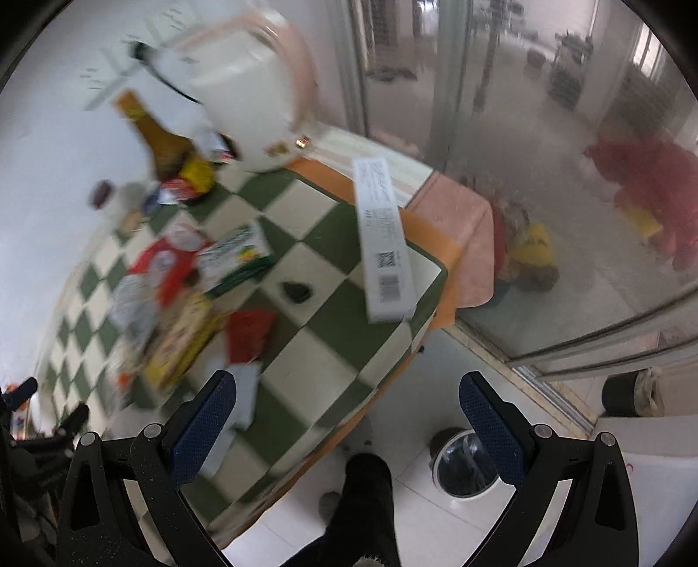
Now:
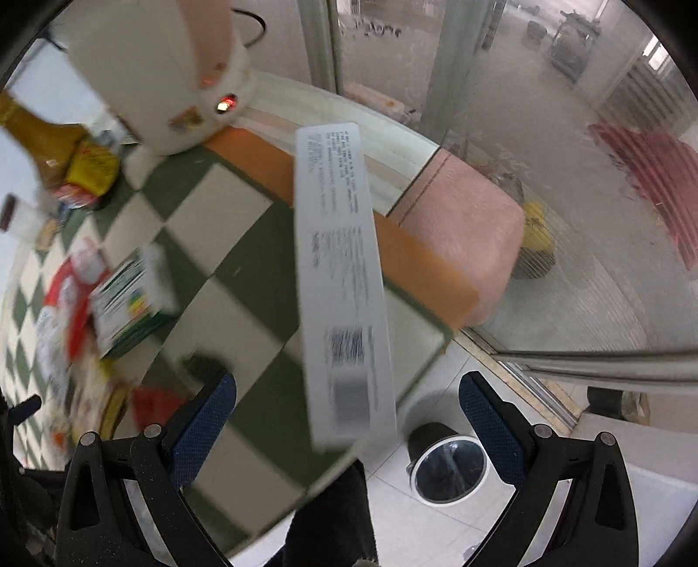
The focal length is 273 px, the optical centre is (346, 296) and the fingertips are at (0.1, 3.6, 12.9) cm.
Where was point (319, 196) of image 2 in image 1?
[368, 192]
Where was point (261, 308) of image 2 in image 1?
[333, 256]
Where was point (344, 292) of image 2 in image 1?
[384, 235]
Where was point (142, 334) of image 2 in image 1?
[245, 276]
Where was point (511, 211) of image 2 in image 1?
[480, 204]
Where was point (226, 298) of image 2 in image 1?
[309, 252]
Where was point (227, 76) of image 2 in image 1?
[303, 123]
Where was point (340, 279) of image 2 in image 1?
[381, 230]
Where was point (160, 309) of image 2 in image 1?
[268, 255]
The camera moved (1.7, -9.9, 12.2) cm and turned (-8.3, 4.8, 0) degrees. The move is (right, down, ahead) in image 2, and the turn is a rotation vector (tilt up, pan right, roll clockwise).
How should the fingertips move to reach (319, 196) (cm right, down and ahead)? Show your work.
In image 1: (368, 192)
Lens distortion: too large to triangulate
Estimated depth: about 14.7 cm
Right of the camera: about -1.5 cm
Down from the camera: about -5.7 cm
Offset = (right, down, depth) - fingertips = (-1.5, -5.7, 14.7) - (0.1, 3.6, 12.9) = (-1.6, -9.3, 1.8) cm
Would the fingertips close on that exact spot? no
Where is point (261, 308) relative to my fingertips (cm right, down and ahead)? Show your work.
In image 1: (333, 256)
Lens distortion: small
Without the rotation = (333, 256) rotated by (8.3, -4.8, 0) degrees = (309, 214)
Parallax in y = 214 - 308 = -94 px
Pixels from centre = 214 - 296 = -82 px
Depth = (focal length * move down - pixels from centre * move ahead) / parallax = (273 * (-9.9) - (-82) * 12.2) / (-94) = (-2702.7 - (-1000.4)) / (-94) = -1702.3 / (-94) = 18.1 cm
Right of the camera: about -5.8 cm
Down from the camera: about 0.8 cm
Offset = (right, down, depth) - fingertips = (-5.8, 0.8, 18.1) - (0.1, 3.6, 12.9) = (-5.9, -2.8, 5.2) cm
Would the fingertips close on that exact spot? no
